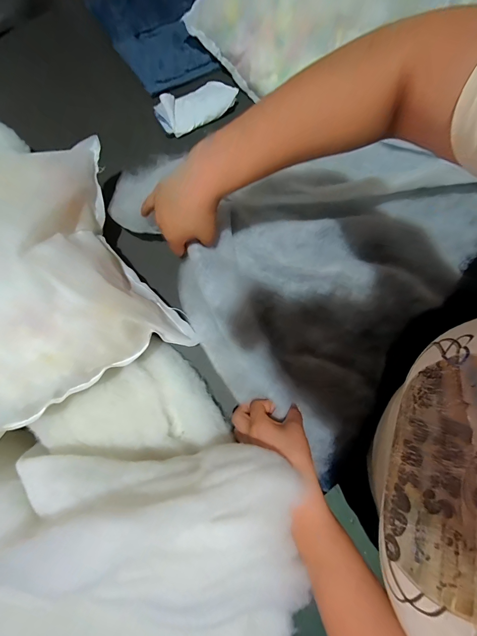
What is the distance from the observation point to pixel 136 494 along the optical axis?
336mm

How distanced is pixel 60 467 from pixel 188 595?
20.3cm

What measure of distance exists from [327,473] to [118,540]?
0.277 meters

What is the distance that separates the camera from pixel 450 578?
0.191m

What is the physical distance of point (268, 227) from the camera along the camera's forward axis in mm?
495

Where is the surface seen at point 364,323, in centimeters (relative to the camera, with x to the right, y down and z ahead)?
(20.7, 0.9, 49.3)

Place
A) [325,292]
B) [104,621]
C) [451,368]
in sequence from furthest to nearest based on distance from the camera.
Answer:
[325,292]
[104,621]
[451,368]

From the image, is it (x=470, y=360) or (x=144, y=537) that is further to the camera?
(x=144, y=537)

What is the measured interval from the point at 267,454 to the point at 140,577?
0.170m

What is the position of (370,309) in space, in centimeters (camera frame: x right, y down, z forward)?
(21.7, -1.5, 49.6)

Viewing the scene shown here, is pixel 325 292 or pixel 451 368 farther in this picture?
pixel 325 292

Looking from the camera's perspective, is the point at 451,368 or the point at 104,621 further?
the point at 104,621

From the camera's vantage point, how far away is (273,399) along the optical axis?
437 mm

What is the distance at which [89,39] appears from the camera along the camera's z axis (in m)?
0.751

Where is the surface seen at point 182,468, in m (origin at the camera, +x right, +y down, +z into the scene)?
(-0.068, 0.181, 0.362)

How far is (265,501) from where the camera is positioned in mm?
309

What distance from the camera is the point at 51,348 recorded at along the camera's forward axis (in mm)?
327

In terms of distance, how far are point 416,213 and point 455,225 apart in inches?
2.95

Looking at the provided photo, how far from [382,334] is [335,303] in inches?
3.50

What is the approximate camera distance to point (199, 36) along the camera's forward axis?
66.5cm

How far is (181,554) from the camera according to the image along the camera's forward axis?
0.303 m

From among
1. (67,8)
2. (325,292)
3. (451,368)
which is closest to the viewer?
(451,368)

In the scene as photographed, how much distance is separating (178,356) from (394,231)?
0.429 metres
